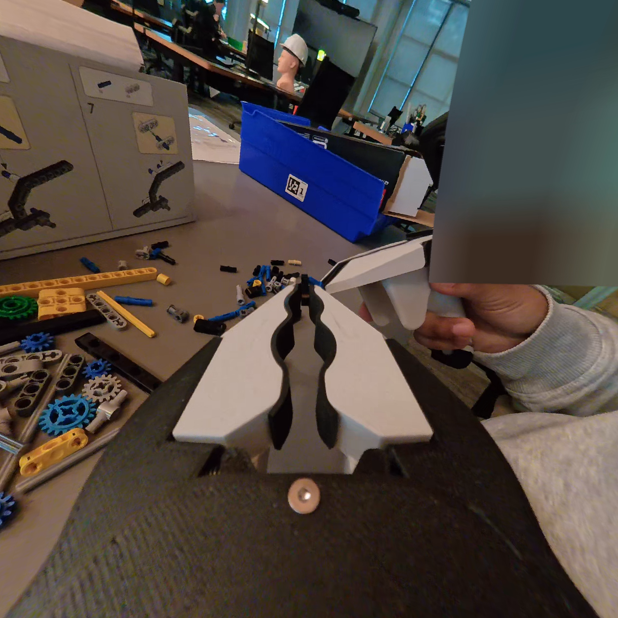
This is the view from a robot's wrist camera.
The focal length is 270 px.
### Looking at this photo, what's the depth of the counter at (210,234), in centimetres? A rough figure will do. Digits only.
31

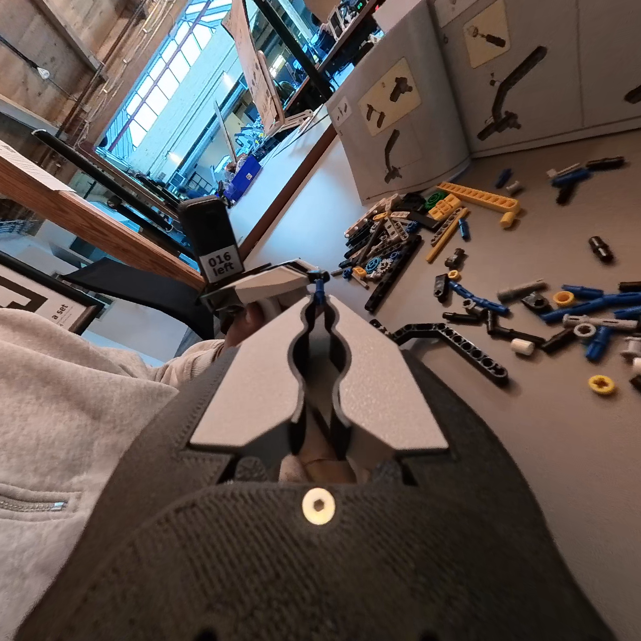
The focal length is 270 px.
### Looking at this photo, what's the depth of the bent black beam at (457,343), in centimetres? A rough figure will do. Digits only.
17

